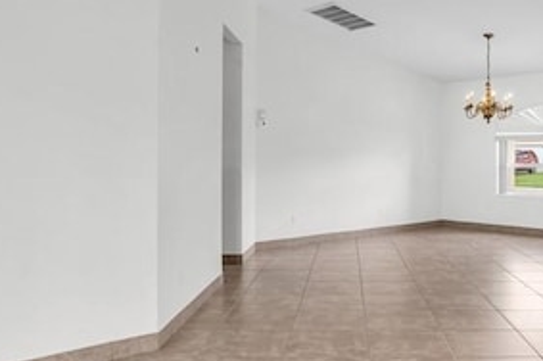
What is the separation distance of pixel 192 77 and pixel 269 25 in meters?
3.37

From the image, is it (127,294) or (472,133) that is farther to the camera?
(472,133)

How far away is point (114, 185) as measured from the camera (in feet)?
10.6

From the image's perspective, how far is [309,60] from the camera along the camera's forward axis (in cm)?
763

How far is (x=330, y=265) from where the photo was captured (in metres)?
6.05

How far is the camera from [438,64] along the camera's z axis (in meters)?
8.60

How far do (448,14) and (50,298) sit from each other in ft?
17.5

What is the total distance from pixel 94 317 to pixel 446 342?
2.17 m

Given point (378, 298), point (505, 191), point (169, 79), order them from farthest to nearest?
1. point (505, 191)
2. point (378, 298)
3. point (169, 79)

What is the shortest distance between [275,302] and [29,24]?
2.75 metres

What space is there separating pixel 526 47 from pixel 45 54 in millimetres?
6567

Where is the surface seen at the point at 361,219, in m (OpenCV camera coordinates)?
(1.52, 0.63, 8.43)

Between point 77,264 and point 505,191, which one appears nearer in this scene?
point 77,264

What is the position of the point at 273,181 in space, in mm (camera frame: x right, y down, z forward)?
(74, 1, 7232)

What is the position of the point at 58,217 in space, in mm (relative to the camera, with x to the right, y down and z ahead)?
(-1155, 199, 3110)

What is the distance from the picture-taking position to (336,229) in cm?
805

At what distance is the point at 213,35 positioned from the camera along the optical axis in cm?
459

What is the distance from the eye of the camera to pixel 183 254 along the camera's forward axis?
392cm

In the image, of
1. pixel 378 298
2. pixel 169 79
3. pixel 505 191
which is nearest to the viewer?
pixel 169 79

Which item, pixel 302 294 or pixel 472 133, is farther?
pixel 472 133

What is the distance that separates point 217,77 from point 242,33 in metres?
1.38

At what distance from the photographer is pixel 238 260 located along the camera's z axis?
6113 millimetres
